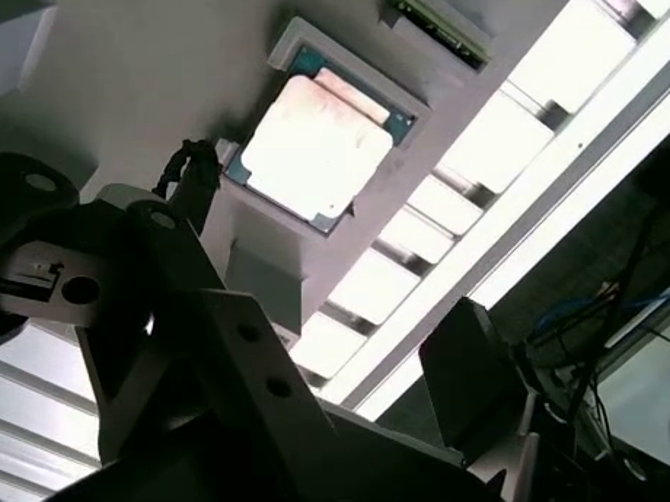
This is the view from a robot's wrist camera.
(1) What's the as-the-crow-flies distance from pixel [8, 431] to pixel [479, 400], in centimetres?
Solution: Around 27 cm.
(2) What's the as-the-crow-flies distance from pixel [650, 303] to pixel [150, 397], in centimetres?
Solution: Around 111 cm.
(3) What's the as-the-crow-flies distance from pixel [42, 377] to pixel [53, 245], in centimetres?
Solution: Around 22 cm.
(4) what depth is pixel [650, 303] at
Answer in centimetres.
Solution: That's 104 cm.
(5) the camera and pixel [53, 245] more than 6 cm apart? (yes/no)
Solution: Yes.
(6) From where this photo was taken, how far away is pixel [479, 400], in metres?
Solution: The camera is 0.13 m from pixel [479, 400].
